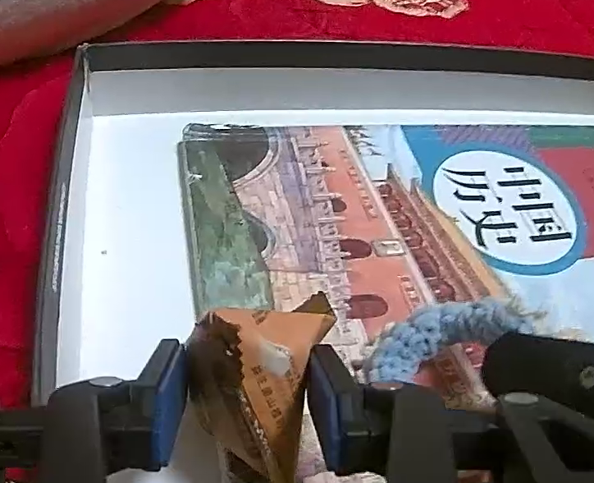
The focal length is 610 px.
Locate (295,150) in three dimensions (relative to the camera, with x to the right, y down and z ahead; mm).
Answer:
(0, -41, 275)

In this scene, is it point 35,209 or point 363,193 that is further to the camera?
point 363,193

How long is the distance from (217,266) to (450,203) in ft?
0.36

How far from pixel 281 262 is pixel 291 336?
0.308 feet

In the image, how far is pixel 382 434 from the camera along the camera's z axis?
9.8 cm

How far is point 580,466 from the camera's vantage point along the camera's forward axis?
8.1 cm

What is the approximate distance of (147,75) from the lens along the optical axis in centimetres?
27.3

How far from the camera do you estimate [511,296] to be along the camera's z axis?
9.24 inches

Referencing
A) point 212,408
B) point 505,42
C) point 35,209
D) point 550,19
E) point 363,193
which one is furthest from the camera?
point 550,19

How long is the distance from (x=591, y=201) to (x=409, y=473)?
0.823ft

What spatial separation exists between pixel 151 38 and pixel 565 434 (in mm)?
327

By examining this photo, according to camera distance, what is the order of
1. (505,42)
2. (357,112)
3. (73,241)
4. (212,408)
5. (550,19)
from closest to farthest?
(212,408), (73,241), (357,112), (505,42), (550,19)

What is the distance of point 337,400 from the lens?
0.11 m

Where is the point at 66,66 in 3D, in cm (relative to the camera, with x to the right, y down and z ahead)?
(-12.6, -9.5, 30.9)

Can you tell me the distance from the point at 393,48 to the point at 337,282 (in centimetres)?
13.6

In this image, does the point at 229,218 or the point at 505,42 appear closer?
the point at 229,218

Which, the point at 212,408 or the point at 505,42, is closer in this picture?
the point at 212,408

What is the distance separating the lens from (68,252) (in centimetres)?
20.3

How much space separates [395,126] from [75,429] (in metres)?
0.24

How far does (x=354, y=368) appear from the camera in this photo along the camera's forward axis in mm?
204

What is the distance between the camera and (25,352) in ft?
0.63

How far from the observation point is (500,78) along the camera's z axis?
31.7 cm

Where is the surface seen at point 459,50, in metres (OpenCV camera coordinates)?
(0.087, -0.100, 0.305)
